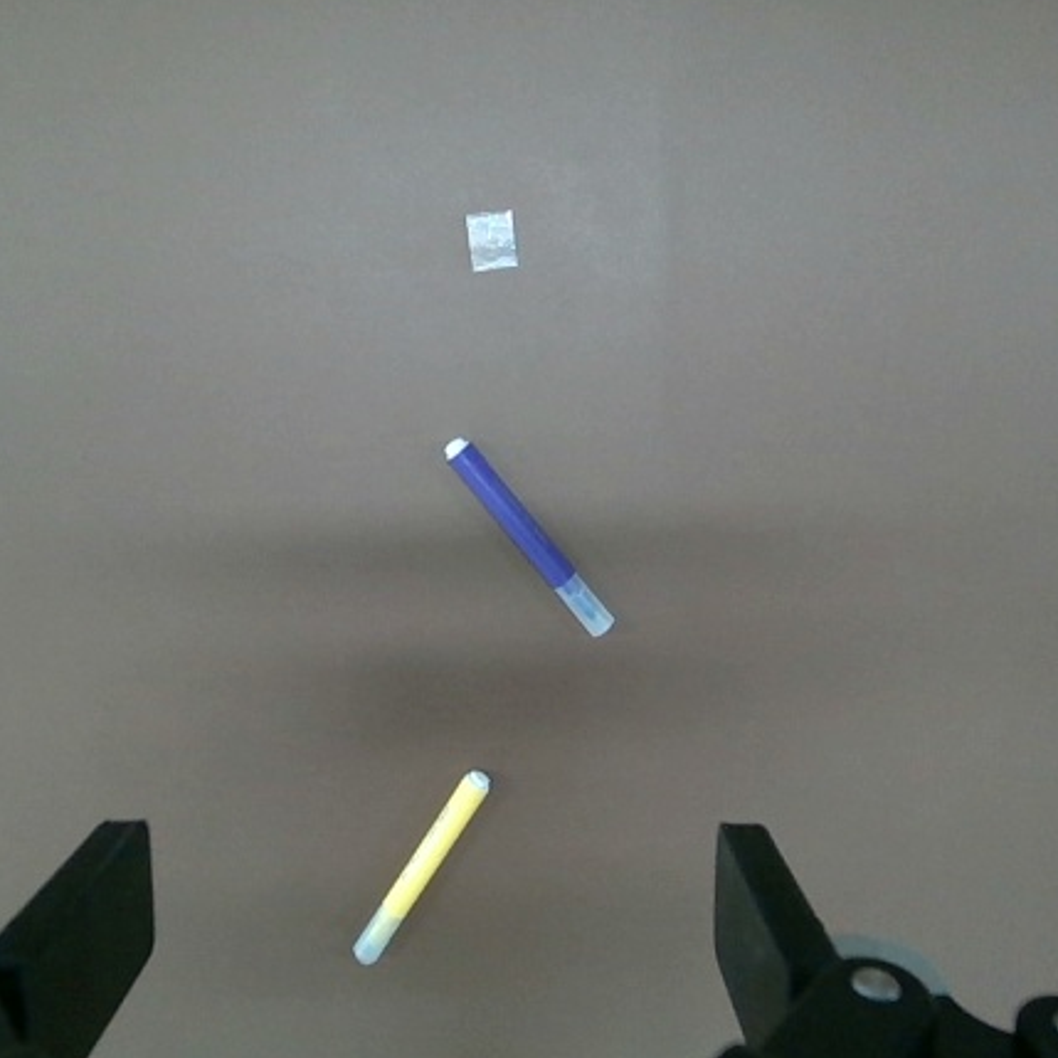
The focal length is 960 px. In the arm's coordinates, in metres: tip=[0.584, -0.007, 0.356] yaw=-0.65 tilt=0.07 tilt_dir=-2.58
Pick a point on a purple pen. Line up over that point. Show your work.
Purple pen: pixel (464, 455)
Spot straight below the gripper: (494, 496)
Offset right in the picture ~ -0.015 m
Offset up in the picture ~ 0.024 m
Picture right, in the arm's axes = (cos(yaw), sin(yaw)) = (cos(-0.65), sin(-0.65)) = (0.796, -0.605)
Picture up, in the arm's axes = (-sin(yaw), cos(yaw)) = (0.605, 0.796)
Move = offset right * picture right + offset up * picture up = -0.015 * (0.796, -0.605) + 0.024 * (0.605, 0.796) = (0.003, 0.028) m
Goal = tip + move = (0.584, -0.007) + (0.003, 0.028) = (0.587, 0.021) m
Length of the move = sqrt(0.003**2 + 0.028**2) = 0.028 m
Lined up already (within 0.02 m)? 0.028 >= 0.02, so no
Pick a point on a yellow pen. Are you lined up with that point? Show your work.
Yellow pen: pixel (469, 795)
Spot straight below the gripper: (494, 496)
Offset right in the picture ~ -0.017 m
Offset up in the picture ~ -0.169 m
Picture right, in the arm's axes = (cos(yaw), sin(yaw)) = (cos(-0.65), sin(-0.65)) = (0.796, -0.605)
Picture up, in the arm's axes = (-sin(yaw), cos(yaw)) = (0.605, 0.796)
Move = offset right * picture right + offset up * picture up = -0.017 * (0.796, -0.605) + (-0.169) * (0.605, 0.796) = (-0.116, -0.124) m
Goal = tip + move = (0.584, -0.007) + (-0.116, -0.124) = (0.468, -0.131) m
Length of the move = sqrt((-0.116)**2 + (-0.124)**2) = 0.170 m
Lined up (within 0.02 m)? 0.170 >= 0.02, so no
